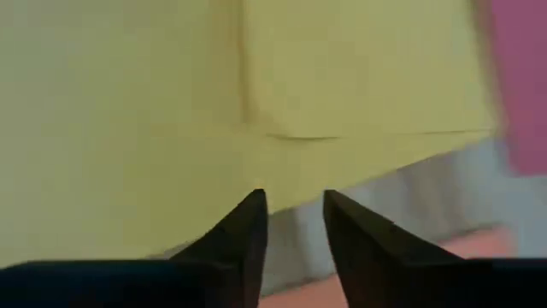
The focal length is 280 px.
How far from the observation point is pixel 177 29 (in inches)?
6.40

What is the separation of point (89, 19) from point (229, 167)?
11.6 centimetres

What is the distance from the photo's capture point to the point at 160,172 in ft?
0.502

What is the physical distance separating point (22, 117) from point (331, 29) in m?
0.183

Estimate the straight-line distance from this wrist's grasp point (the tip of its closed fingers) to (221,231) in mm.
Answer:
47

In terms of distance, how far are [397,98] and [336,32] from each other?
2.26 inches

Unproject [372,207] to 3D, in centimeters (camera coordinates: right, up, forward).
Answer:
(6.0, -3.2, 16.7)

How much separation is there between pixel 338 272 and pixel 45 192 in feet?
0.497

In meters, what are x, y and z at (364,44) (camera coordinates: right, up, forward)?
(0.059, 0.071, 0.178)

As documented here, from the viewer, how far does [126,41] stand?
15.8 cm

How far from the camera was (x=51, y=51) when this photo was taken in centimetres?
15.2

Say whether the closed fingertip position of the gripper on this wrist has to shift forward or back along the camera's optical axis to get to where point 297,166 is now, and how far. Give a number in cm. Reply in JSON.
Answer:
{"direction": "forward", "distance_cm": 5.4}

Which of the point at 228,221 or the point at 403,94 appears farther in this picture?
the point at 403,94

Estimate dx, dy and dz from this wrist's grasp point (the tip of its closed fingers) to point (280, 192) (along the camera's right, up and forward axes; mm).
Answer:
(-6, -3, 51)

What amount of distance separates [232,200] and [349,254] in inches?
3.50

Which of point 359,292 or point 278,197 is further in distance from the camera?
point 278,197

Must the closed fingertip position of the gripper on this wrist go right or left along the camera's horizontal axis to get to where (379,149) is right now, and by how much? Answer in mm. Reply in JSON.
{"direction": "right", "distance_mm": 55}

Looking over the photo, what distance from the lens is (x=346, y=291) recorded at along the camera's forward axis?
0.082 m

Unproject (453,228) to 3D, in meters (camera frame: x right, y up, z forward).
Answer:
(0.114, -0.046, 0.173)

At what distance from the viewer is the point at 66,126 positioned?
0.149 metres

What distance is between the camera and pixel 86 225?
14.5 cm

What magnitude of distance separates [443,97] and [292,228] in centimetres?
13.1

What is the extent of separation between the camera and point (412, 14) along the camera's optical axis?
0.609 feet

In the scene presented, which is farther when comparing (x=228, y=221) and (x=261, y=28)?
(x=261, y=28)

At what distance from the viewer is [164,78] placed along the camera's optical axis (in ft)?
0.520
